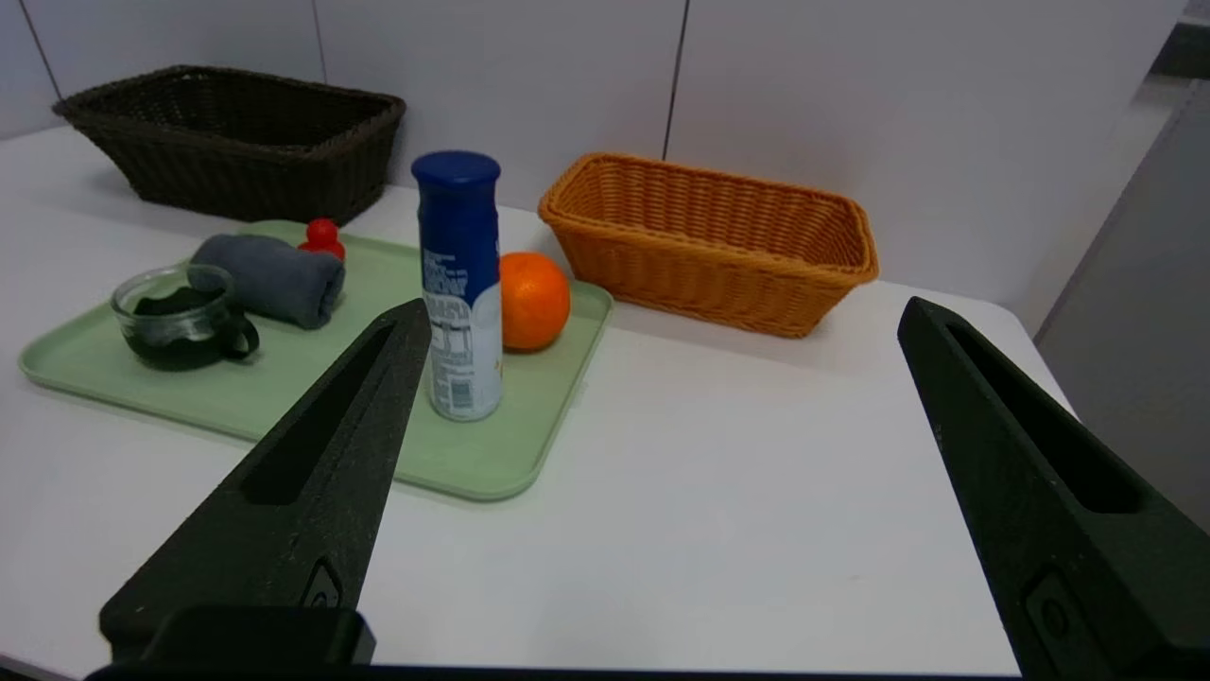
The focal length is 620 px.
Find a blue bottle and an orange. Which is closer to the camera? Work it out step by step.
Blue bottle: at (456, 173), depth ~ 32.7 cm
Orange: at (535, 294), depth ~ 46.0 cm
Compare the depths: 32.7 < 46.0
Closer to the camera: blue bottle
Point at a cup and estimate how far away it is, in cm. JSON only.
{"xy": [186, 327], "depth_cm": 41.8}
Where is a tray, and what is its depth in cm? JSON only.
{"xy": [476, 460], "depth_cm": 40.0}
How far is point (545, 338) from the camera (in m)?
0.48
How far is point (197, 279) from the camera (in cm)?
46.9
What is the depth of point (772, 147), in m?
0.63
